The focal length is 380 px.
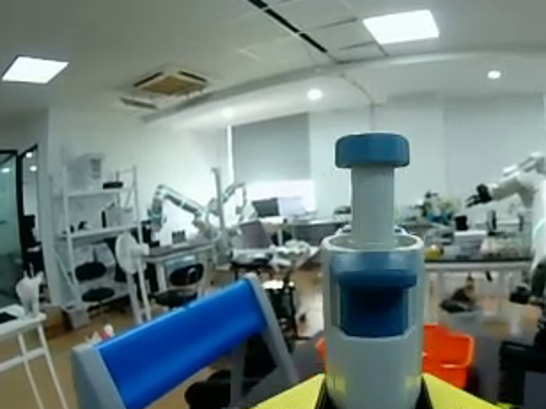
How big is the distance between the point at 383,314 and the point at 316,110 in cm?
604.4

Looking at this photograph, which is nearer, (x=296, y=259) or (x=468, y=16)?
(x=296, y=259)

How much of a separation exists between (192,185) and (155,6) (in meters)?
4.066

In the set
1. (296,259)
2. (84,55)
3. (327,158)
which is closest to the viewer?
(296,259)

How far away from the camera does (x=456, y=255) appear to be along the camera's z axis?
1.797 meters

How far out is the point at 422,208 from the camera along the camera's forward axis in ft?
13.830

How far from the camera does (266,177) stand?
21.023 feet

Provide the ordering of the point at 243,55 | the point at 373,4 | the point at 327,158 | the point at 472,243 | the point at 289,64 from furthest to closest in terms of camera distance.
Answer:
the point at 327,158 → the point at 289,64 → the point at 243,55 → the point at 373,4 → the point at 472,243

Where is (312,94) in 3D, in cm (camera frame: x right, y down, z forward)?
(49.0, -149.1, 495.5)

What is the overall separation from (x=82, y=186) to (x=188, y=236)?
1651mm

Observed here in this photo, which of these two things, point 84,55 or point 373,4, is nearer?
point 373,4

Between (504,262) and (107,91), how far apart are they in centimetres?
442.7

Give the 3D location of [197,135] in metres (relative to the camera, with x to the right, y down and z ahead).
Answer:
(-1.366, -1.214, 6.534)

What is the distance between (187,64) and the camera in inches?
148.18

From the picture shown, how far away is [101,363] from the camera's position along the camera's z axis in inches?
10.83

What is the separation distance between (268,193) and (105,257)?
292.3cm

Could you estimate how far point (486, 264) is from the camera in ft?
5.353

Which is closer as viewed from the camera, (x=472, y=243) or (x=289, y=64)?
(x=472, y=243)

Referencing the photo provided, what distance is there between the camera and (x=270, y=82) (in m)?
4.448

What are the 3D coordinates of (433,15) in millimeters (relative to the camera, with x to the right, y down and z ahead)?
(1252, -1664, 2715)

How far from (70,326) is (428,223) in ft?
13.820

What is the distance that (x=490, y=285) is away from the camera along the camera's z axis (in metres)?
2.989

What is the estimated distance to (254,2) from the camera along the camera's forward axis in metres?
2.586
